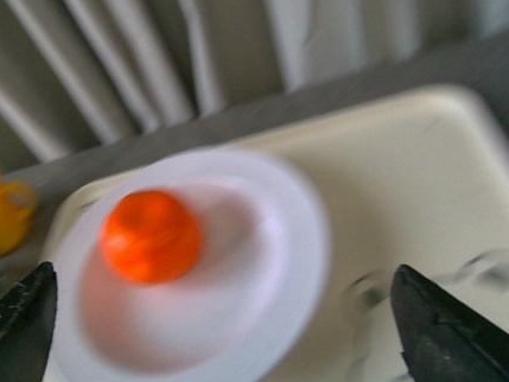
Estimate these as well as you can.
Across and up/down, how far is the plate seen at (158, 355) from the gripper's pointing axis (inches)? It's 1.1 inches left and 8.2 inches down.
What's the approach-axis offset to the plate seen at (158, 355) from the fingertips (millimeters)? Estimated 147 millimeters.
